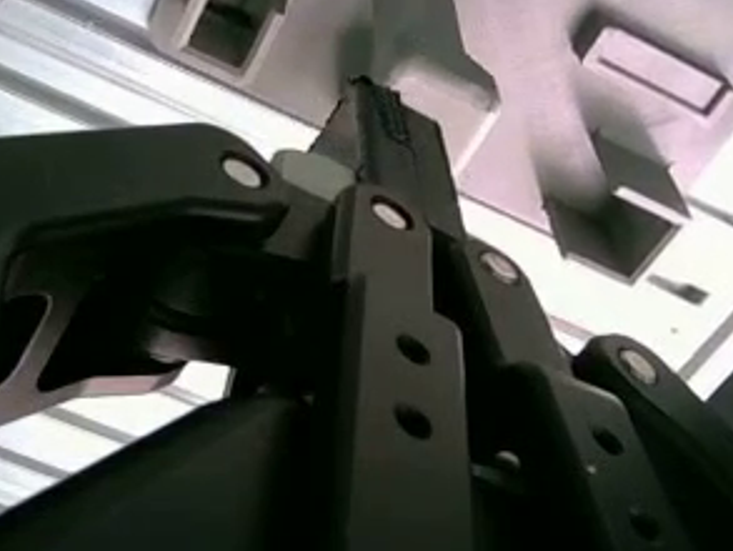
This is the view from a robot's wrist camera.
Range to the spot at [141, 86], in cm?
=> 37.8
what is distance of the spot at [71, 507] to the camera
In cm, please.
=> 7.0
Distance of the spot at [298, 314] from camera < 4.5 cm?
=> No.
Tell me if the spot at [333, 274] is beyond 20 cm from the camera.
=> No.
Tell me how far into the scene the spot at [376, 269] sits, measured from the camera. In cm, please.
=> 10.6
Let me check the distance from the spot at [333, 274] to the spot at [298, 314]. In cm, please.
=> 1.0
